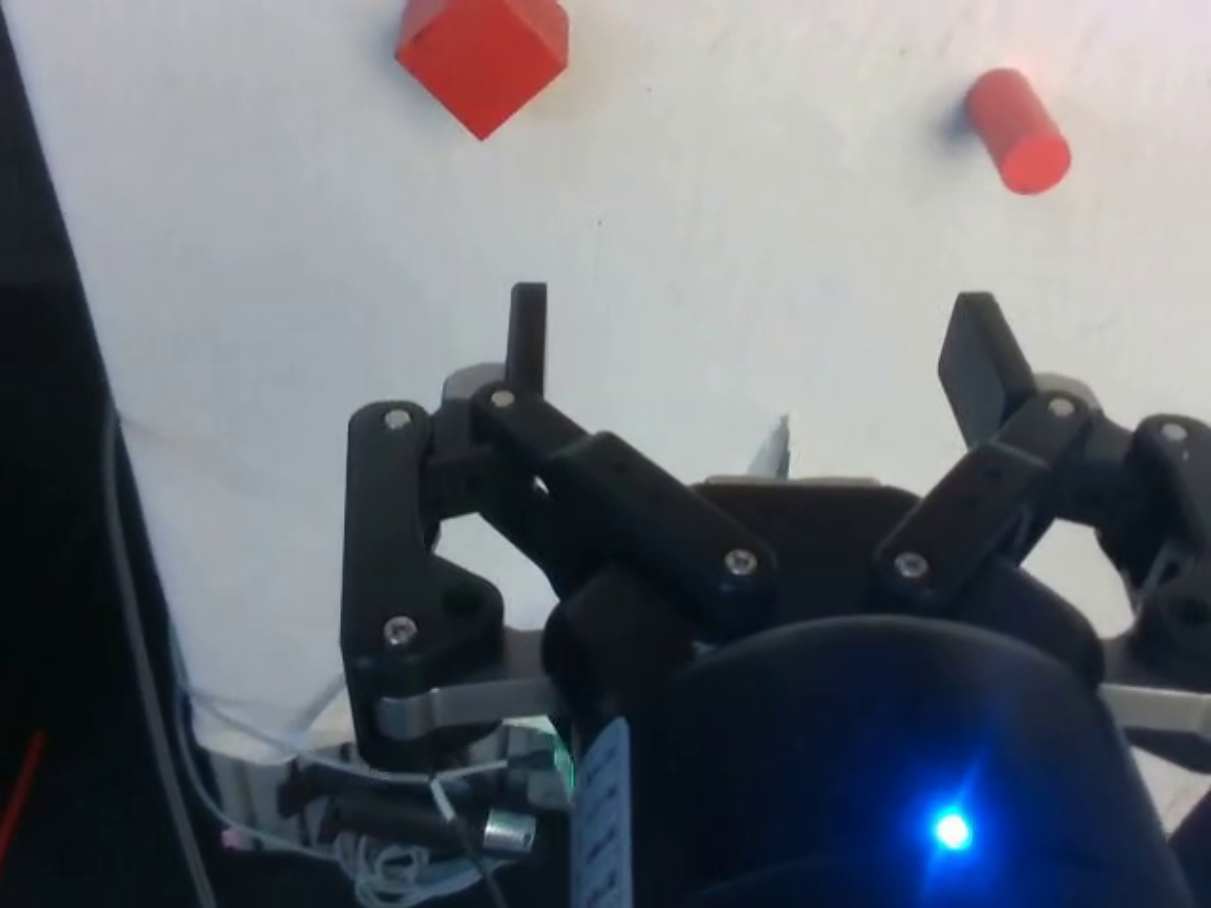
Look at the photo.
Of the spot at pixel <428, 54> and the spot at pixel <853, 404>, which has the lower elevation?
the spot at pixel <853, 404>

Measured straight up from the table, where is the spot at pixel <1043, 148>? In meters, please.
around 0.060 m

